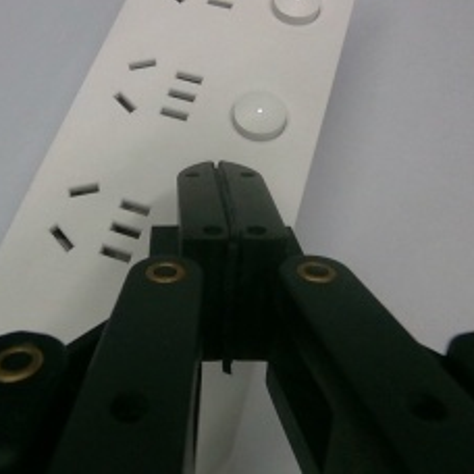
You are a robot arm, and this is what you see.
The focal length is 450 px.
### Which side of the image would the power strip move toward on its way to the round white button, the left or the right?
right

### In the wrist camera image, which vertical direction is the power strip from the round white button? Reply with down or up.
down

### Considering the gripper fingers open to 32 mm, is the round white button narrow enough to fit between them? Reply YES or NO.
YES

